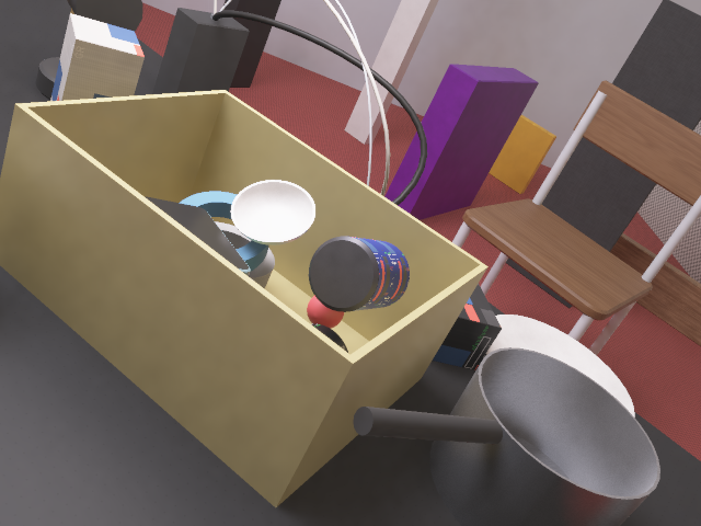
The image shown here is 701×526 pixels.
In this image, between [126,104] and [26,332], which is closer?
[26,332]

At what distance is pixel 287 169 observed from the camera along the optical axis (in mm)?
899

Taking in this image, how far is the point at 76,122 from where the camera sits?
742 millimetres

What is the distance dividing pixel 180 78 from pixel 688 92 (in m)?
1.87

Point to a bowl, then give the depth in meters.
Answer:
(273,212), 0.837 meters

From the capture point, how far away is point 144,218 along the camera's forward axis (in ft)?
2.07

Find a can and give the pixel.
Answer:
[357, 274]

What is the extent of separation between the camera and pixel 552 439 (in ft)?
2.77

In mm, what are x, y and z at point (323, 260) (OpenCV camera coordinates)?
(-26, -3, 719)

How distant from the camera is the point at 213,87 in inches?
49.73

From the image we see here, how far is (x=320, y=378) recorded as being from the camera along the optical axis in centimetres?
57.5

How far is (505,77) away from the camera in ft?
9.14

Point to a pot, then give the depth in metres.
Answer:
[548, 429], 0.843 metres

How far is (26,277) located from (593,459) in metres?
0.63

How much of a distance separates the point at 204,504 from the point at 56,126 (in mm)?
391

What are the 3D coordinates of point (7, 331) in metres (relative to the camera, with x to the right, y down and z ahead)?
(-0.316, 0.063, 0.678)

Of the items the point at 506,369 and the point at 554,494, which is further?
the point at 506,369

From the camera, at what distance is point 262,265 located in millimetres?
851

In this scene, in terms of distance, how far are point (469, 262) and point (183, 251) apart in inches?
13.07
